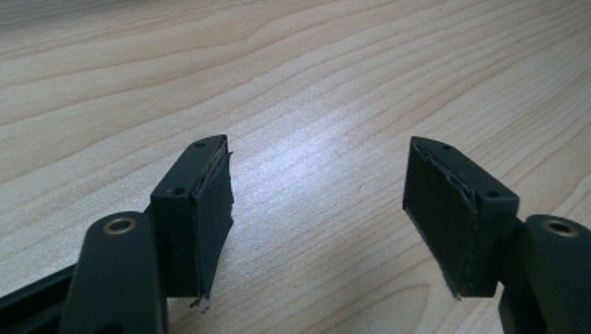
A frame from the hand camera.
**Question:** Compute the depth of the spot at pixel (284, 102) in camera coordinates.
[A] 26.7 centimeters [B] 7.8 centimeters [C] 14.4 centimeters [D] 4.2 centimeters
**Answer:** C

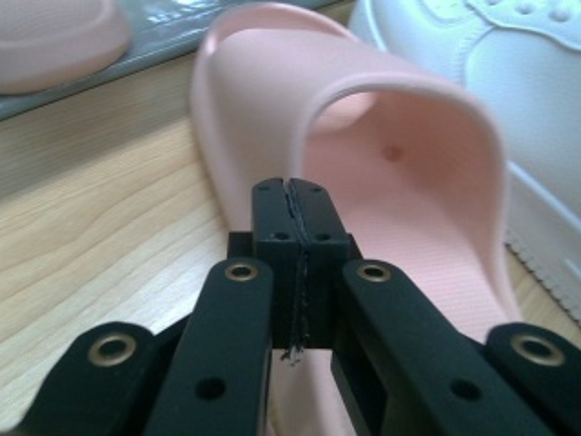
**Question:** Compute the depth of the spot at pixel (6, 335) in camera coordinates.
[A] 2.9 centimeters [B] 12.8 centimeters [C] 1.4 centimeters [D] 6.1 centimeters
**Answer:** B

